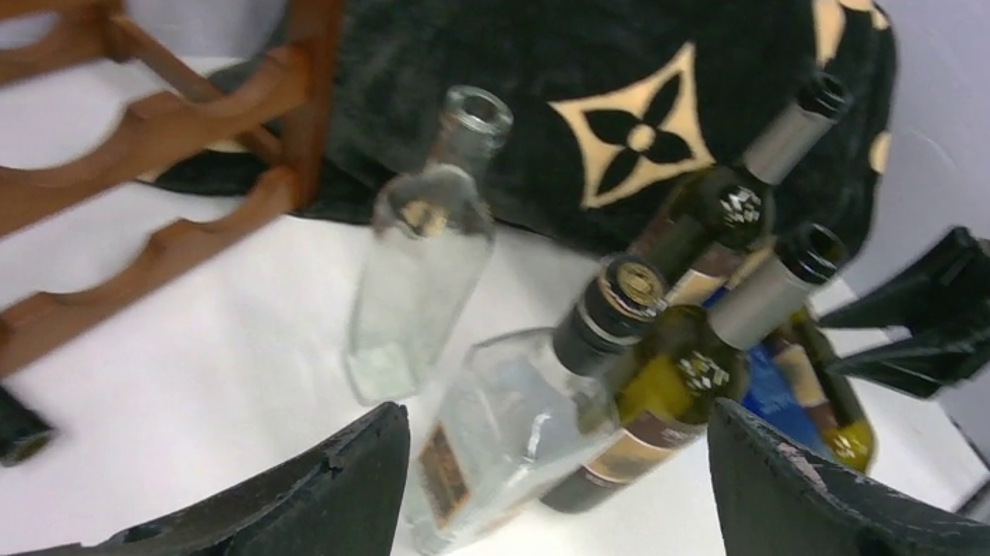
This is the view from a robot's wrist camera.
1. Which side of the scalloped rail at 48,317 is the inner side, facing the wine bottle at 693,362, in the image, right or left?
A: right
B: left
A
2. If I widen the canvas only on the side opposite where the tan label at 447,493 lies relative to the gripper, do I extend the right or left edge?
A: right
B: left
A
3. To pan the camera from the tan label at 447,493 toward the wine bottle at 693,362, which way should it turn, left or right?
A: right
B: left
A
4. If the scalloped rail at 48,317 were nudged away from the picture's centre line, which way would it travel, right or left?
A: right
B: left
B
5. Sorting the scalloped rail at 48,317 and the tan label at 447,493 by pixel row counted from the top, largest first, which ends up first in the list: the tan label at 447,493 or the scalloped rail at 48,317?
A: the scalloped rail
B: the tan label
B
